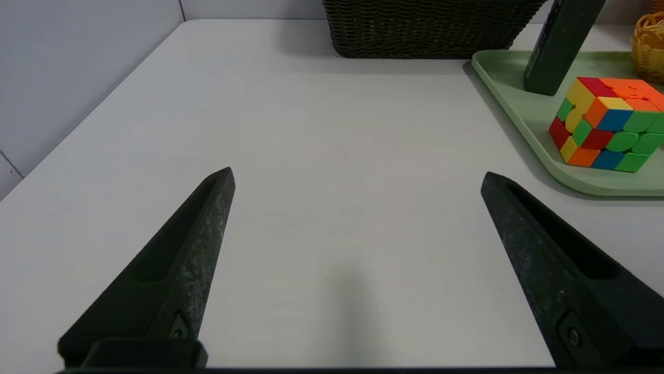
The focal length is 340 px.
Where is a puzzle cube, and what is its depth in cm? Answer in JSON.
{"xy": [607, 125], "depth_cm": 24.9}
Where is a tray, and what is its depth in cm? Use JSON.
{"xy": [531, 108], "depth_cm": 34.8}
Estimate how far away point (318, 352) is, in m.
0.17
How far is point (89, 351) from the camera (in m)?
0.06
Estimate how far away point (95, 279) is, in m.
0.20
